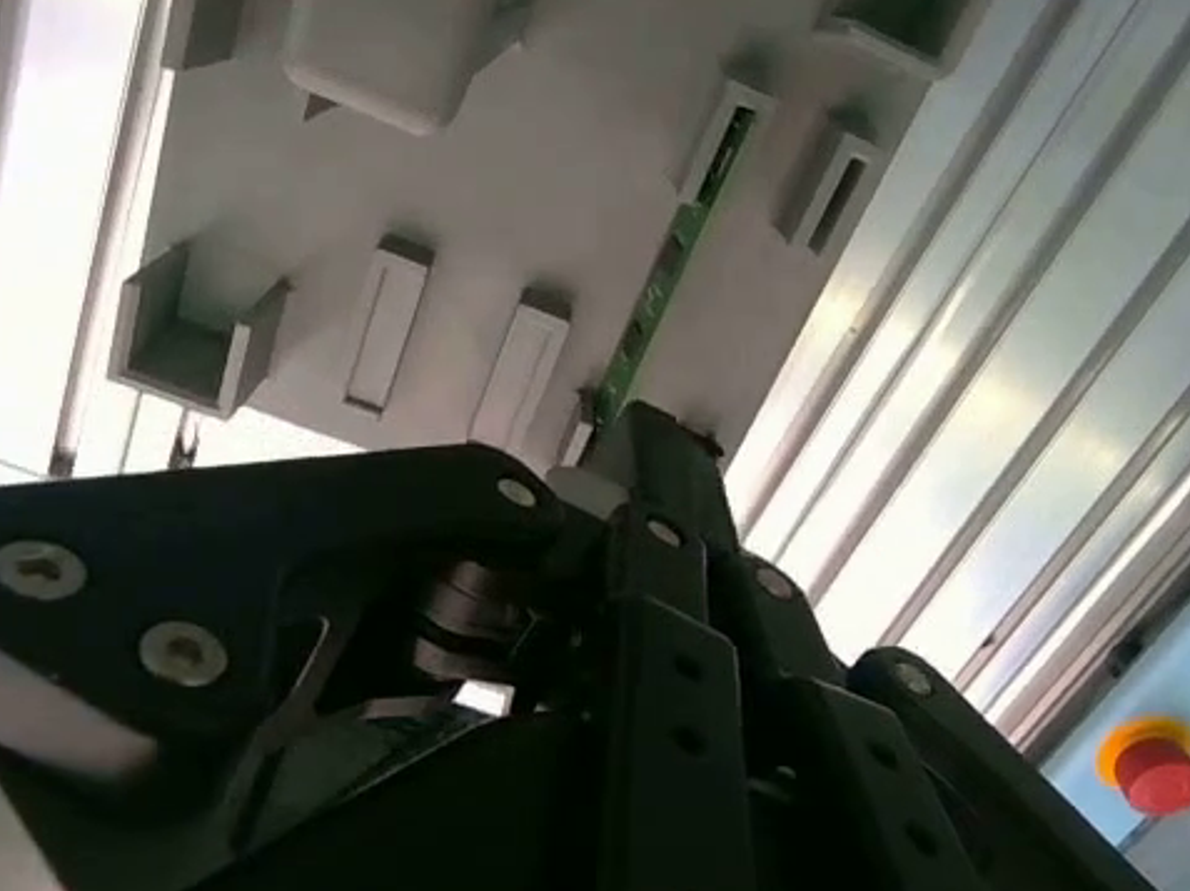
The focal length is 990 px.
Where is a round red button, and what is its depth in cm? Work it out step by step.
Position in the image: (1158, 774)
Edge pixels: (1160, 740), (1160, 814)
Apparent size = 814 − 740 = 74 px
True size ≈ 2.9 cm
Distance = focal length × true size / apparent size = 990 × 2.9 / 74 = 38.8 cm
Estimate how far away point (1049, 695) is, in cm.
41.1
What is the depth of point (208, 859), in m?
0.07
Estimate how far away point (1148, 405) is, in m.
0.34
